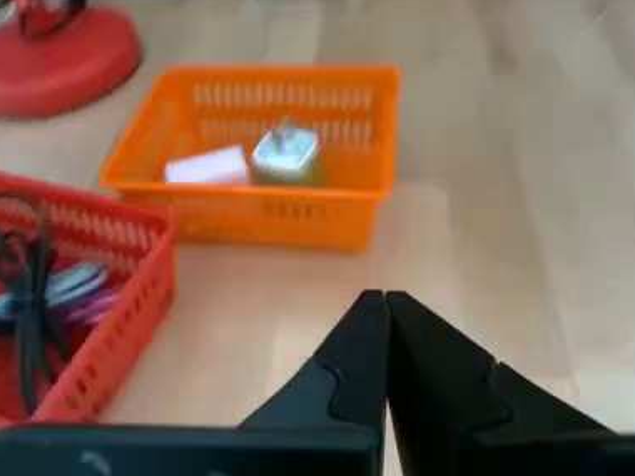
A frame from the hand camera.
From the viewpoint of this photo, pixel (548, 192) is 32.4 cm away.
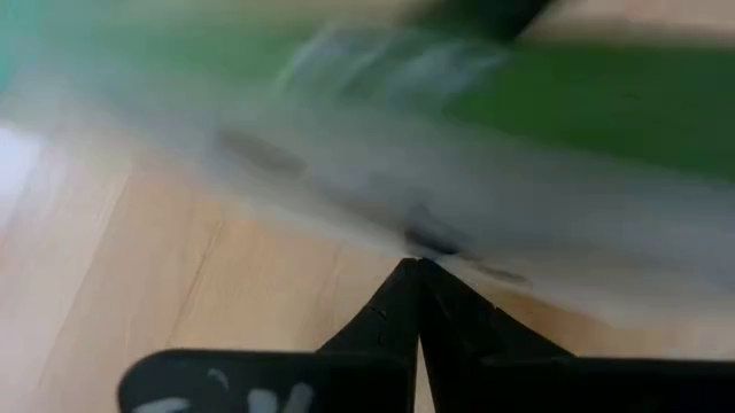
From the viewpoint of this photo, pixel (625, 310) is 11.2 cm away.
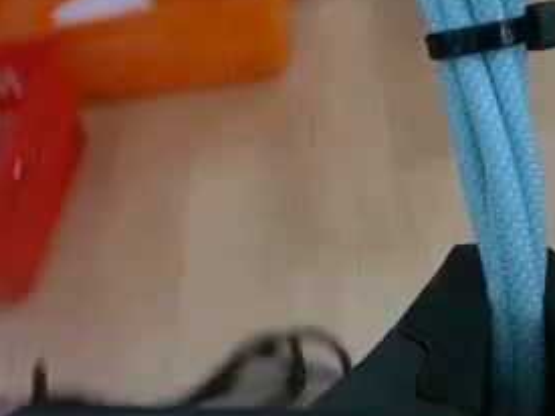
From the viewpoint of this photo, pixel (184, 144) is 33.2 cm away.
